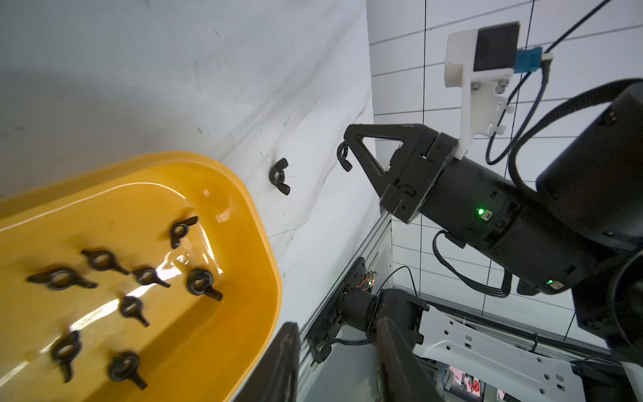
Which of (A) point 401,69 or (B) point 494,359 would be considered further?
(A) point 401,69

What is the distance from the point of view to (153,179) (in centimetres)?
15.9

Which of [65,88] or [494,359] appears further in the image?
[494,359]

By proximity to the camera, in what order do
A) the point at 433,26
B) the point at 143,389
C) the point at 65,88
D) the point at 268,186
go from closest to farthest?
the point at 65,88 < the point at 143,389 < the point at 268,186 < the point at 433,26

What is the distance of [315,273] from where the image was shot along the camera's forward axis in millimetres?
377

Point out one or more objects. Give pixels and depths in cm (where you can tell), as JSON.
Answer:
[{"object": "wing nut", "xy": [342, 159]}, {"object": "yellow storage box", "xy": [268, 264], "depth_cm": 18.0}]

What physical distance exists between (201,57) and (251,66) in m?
0.05

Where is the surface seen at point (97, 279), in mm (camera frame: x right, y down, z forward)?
(-144, 47, 140)

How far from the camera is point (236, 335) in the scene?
0.613 feet

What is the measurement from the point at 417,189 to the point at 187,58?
20.2cm

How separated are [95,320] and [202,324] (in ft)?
0.23

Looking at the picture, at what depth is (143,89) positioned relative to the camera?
15.7 cm

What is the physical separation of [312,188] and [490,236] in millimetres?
231

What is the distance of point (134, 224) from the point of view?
15.3 cm

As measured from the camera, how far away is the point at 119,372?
0.496 feet

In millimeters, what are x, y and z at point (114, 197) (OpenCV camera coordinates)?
(-137, -2, 143)

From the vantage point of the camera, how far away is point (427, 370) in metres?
0.34

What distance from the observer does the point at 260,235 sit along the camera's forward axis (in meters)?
0.17
